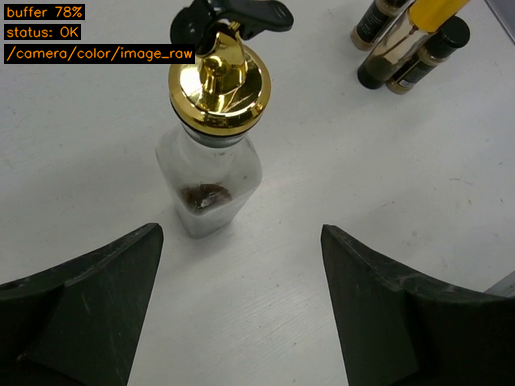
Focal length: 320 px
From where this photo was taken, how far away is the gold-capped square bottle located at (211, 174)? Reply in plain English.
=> Looks like 0.160 m.
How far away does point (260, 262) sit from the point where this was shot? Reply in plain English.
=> 0.362 m or so.
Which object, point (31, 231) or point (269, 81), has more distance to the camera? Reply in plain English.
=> Point (31, 231) is farther.
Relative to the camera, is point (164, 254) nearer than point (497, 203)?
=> yes
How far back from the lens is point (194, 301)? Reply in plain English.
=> Around 0.341 m.
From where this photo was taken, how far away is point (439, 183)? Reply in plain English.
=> 0.423 m, roughly.
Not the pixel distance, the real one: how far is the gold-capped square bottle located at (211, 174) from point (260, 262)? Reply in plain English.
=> ~0.222 m
